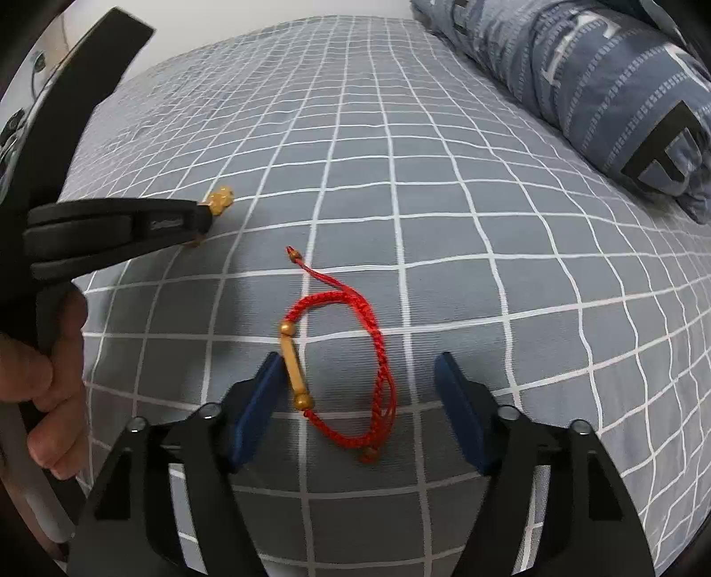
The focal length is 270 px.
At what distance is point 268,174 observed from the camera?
0.19 m

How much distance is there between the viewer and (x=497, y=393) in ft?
0.34

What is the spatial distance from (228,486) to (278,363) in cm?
6.3

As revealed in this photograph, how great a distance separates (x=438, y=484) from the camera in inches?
3.48

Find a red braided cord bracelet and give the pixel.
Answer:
(351, 351)

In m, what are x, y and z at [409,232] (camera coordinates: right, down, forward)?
(0.026, -0.032, 0.151)

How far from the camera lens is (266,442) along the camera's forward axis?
0.10 metres

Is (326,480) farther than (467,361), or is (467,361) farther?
(467,361)

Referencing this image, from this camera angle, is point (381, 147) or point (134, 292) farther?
point (381, 147)

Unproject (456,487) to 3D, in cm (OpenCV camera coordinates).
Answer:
(3.9, 8.3, 8.7)

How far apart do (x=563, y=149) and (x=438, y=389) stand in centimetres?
33.4

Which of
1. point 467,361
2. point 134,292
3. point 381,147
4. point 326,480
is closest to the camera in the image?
point 326,480

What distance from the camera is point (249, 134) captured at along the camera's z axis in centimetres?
24.3

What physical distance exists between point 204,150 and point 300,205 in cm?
17.6

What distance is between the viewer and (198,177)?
202mm

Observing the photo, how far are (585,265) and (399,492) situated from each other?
165 millimetres

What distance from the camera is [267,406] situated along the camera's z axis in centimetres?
8.5

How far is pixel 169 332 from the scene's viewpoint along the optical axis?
123 mm
